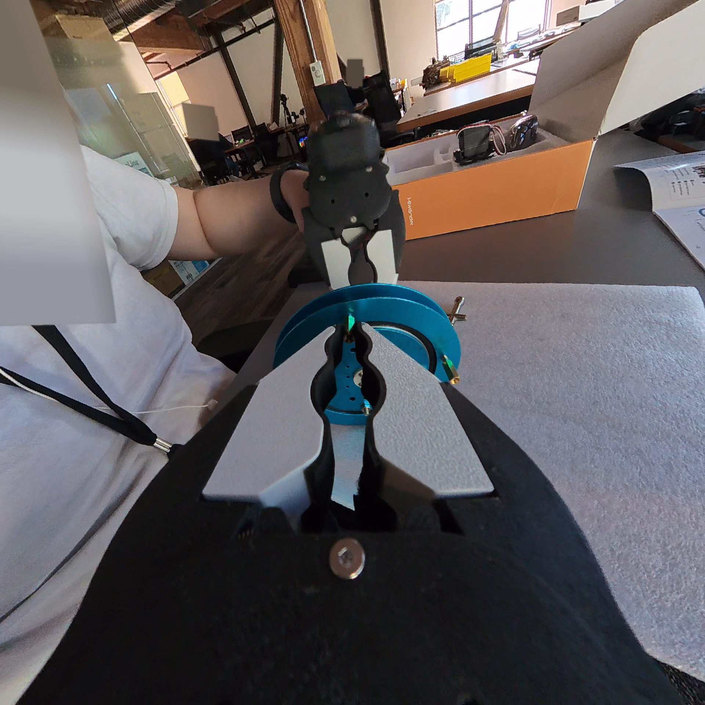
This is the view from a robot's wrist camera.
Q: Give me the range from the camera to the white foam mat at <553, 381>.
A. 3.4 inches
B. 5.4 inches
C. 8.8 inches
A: C
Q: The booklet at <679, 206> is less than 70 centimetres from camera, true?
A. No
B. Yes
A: B
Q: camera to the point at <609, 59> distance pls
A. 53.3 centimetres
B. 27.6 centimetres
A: A
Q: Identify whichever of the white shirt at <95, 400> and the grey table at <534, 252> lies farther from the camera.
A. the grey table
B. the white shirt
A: A
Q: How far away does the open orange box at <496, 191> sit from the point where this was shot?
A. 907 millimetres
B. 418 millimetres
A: B
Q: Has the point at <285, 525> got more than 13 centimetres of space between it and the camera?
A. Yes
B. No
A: B
